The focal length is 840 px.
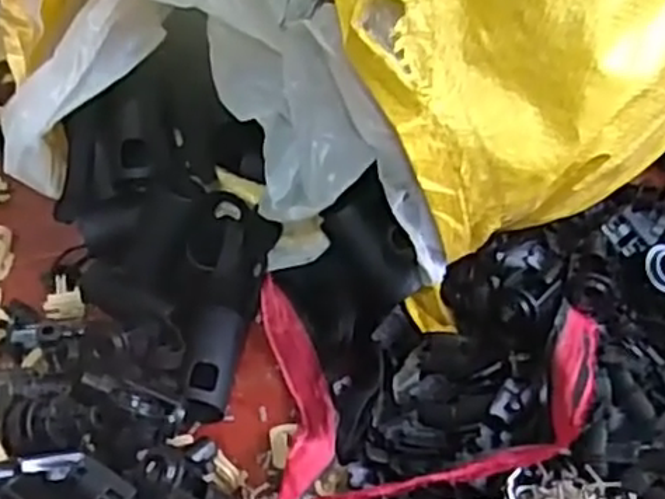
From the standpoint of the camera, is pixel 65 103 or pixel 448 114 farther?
pixel 65 103

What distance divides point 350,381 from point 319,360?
2.1 cm

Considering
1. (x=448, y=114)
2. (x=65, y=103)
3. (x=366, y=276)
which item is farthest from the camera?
(x=366, y=276)

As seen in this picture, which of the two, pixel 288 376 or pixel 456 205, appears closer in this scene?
pixel 456 205

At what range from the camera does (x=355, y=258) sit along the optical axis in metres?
0.47

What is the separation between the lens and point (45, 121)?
1.417ft

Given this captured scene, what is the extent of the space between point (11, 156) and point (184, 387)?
152 millimetres

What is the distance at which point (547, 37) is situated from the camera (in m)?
0.37

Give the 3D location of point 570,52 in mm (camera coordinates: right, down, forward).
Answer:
(101, -83, 368)

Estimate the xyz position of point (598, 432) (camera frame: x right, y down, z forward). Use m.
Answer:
(0.136, 0.094, 0.430)

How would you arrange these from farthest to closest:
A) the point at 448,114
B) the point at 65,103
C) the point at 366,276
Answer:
1. the point at 366,276
2. the point at 65,103
3. the point at 448,114

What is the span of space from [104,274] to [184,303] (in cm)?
5.3

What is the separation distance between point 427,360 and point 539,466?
82mm

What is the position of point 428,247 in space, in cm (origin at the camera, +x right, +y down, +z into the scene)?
(4.7, -0.1, 41.2)

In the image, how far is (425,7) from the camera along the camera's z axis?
37.5 cm

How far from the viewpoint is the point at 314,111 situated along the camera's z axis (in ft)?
1.43

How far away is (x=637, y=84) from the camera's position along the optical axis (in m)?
0.38

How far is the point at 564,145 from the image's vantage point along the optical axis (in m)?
0.39

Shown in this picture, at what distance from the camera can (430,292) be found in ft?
1.59

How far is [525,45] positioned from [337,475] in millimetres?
227

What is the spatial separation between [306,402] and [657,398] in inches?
7.35

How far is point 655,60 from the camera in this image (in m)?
0.38

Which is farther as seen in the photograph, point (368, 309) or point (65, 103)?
point (368, 309)
